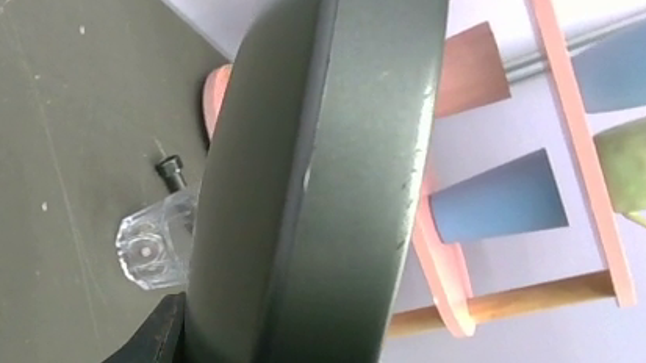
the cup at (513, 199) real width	7 cm
